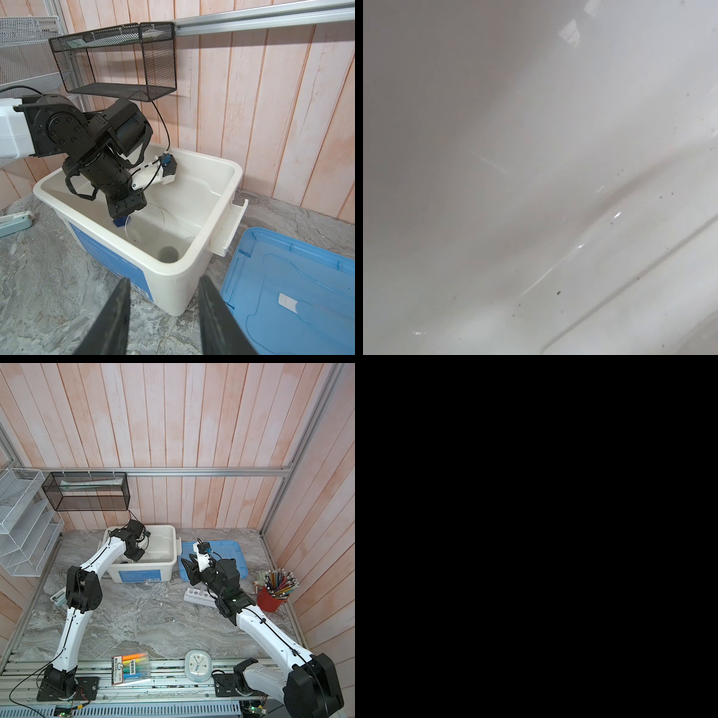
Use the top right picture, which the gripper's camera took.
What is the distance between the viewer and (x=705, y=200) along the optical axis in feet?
0.408

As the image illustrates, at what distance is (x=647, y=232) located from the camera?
13.4cm

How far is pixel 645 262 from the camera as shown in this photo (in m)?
0.135

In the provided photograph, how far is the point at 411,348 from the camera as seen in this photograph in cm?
19.3

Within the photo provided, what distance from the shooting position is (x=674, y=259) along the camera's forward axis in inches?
5.11

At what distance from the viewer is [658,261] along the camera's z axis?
133 mm

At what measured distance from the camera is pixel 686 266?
128 millimetres

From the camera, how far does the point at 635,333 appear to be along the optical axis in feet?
0.449

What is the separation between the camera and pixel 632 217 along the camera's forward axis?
5.36 inches
